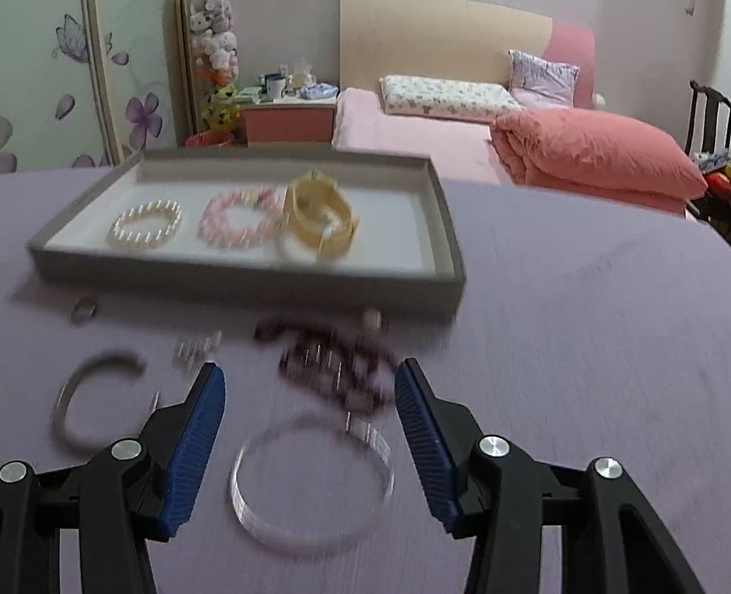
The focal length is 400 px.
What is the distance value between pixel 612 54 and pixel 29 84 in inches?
113.26

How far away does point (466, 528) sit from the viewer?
2.65 inches

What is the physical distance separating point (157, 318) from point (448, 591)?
22.7 cm

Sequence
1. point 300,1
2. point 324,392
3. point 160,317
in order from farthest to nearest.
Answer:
point 300,1 → point 160,317 → point 324,392

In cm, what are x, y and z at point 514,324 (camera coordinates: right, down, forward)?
(10.0, 1.9, 25.8)

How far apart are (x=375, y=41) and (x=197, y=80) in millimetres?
988

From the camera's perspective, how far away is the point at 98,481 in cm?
5.9

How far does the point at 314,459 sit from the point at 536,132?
1.15 metres

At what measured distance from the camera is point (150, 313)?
0.24 metres

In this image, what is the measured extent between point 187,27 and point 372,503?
2.34 metres

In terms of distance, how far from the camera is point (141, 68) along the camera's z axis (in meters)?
1.42

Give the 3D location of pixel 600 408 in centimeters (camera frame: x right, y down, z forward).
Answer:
(14.0, 6.7, 20.4)

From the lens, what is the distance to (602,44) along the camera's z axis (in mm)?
1762

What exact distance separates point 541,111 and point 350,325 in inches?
49.34

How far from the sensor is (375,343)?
0.783 ft

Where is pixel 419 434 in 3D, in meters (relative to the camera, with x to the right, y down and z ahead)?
(0.014, 0.034, 0.096)

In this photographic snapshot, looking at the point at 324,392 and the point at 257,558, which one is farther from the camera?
the point at 324,392

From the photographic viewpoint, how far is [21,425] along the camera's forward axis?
157 mm

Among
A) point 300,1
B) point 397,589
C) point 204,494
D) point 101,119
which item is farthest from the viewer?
point 300,1

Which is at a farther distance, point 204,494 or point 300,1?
point 300,1

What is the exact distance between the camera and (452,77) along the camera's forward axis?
1.90m

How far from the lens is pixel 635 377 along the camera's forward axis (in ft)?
0.73

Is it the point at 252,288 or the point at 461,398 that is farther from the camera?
the point at 252,288
